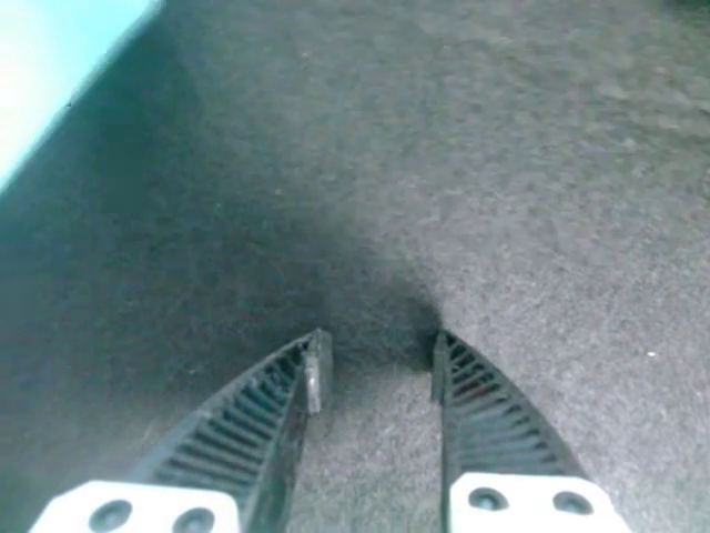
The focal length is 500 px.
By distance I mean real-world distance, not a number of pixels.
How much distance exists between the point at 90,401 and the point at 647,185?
0.509 ft

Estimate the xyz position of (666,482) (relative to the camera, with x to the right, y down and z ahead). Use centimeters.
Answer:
(8.1, 5.7, 12.9)

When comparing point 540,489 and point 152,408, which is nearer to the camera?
point 540,489

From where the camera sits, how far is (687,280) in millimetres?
127

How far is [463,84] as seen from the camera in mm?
126

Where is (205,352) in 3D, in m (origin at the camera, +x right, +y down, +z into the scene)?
(-0.039, 0.025, 0.137)

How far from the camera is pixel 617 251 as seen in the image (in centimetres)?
12.7

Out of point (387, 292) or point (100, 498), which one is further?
point (387, 292)

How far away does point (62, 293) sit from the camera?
0.459ft

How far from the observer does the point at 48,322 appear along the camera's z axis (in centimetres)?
13.9

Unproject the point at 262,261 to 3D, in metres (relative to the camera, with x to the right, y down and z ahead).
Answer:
(-0.024, 0.000, 0.137)

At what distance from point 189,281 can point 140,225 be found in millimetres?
21

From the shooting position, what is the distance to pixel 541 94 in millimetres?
126

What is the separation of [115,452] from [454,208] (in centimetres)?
11.1

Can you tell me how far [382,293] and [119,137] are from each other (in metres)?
0.084

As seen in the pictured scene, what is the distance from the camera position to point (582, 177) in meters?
0.126

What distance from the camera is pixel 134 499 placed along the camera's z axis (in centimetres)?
8.1

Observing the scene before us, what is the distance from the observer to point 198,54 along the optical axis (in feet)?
0.443

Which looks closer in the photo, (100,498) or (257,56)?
(100,498)

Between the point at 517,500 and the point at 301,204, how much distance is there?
0.087 meters

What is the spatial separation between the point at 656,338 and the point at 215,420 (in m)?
0.109
